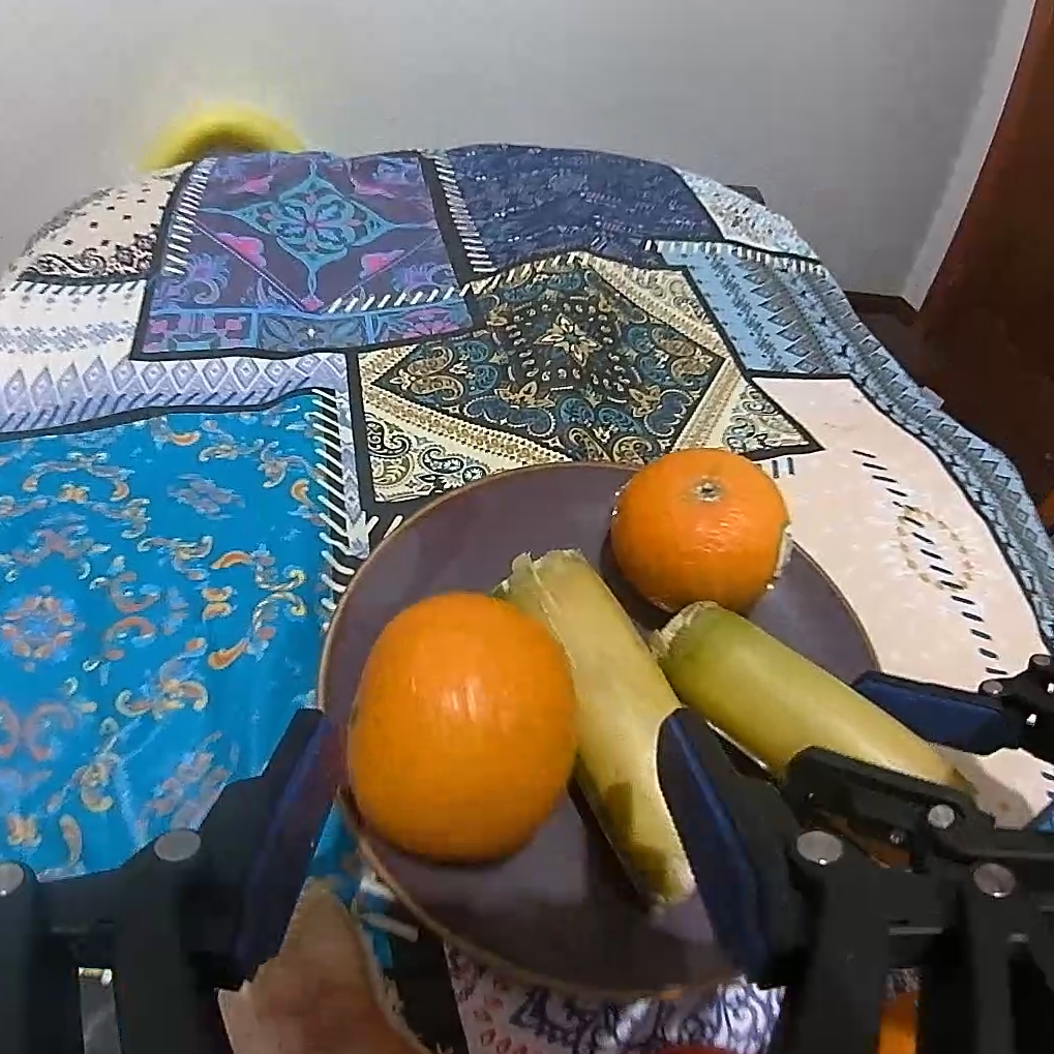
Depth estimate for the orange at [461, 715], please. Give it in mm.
approximately 136 millimeters

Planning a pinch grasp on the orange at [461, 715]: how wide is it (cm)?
approximately 5.3 centimeters

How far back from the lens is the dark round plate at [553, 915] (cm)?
approximately 15.6 centimeters

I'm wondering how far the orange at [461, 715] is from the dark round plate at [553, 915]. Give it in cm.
approximately 7.1 centimeters

